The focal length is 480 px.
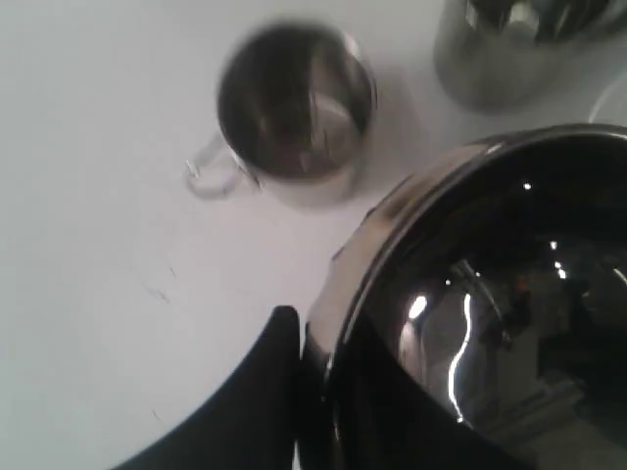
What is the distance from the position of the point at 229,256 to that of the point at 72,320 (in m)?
0.115

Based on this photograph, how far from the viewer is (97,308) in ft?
1.081

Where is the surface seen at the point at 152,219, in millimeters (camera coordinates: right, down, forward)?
(-112, 5, 340)

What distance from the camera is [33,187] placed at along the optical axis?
1.164ft

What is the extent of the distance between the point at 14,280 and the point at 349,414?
335mm

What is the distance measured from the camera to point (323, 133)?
332 mm

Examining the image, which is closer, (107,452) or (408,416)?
(408,416)

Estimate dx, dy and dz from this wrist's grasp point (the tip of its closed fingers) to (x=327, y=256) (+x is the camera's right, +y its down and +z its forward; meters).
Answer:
(0.009, -0.003, 0.202)

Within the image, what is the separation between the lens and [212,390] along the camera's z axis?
31.0 cm

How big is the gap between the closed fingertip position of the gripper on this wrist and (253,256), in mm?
211

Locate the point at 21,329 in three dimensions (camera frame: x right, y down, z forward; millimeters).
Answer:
(-198, 79, 332)

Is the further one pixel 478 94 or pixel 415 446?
pixel 478 94

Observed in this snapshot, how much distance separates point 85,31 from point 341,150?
223mm

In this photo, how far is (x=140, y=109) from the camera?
14.15 inches

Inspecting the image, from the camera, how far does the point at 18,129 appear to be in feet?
1.201

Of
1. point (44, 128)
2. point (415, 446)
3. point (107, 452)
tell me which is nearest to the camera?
point (415, 446)

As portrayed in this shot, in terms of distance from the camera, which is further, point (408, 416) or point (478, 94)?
point (478, 94)

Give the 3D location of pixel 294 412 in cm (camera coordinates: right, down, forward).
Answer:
(-0.3, 3.8, 9.2)

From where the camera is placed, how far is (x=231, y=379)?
8.2 centimetres

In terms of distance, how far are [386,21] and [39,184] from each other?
0.280 metres

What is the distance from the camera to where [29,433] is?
12.39 inches

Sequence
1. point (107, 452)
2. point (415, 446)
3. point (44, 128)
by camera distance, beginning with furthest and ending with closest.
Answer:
point (44, 128) > point (107, 452) > point (415, 446)

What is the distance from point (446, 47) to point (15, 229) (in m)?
0.331

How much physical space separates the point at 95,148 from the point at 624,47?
38.0 cm

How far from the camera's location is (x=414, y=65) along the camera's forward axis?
0.346m

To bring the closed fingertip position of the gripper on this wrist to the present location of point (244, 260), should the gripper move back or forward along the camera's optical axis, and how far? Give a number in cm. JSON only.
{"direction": "forward", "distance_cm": 20.7}

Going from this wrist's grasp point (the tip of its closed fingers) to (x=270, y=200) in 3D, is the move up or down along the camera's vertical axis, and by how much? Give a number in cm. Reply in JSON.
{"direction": "up", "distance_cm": 4.1}
